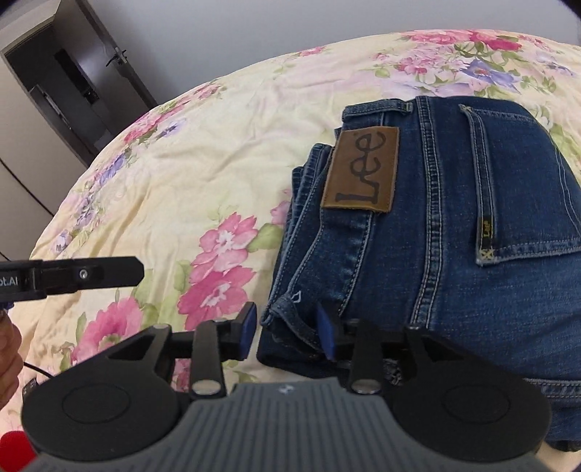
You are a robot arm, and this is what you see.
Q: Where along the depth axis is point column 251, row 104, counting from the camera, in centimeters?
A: 44.8
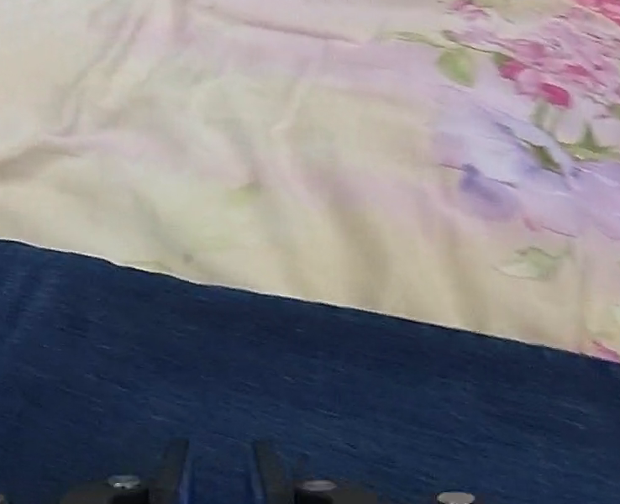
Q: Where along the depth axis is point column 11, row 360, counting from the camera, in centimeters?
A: 22.2
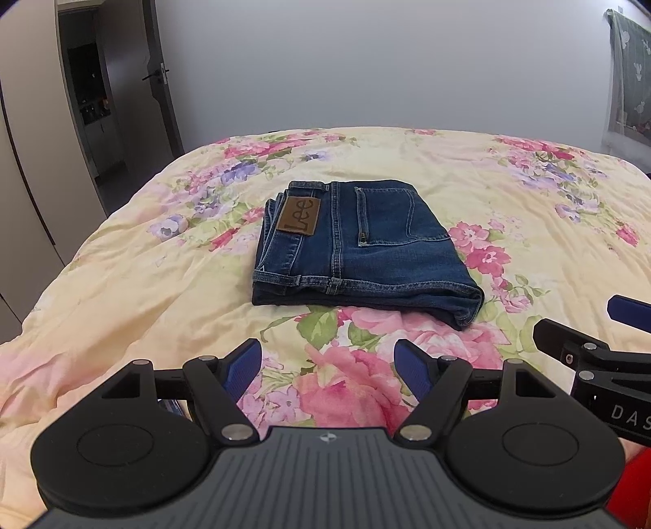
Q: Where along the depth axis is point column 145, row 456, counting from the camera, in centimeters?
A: 4.6
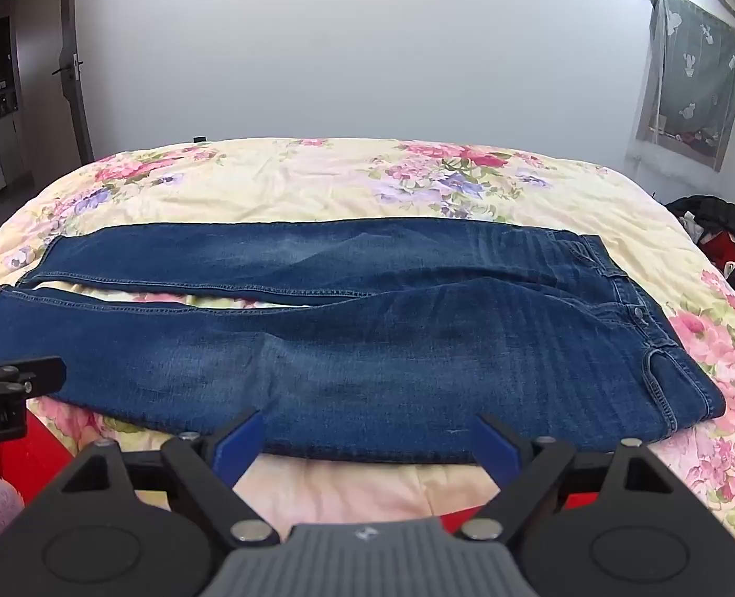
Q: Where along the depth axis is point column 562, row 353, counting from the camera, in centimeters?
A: 38.9
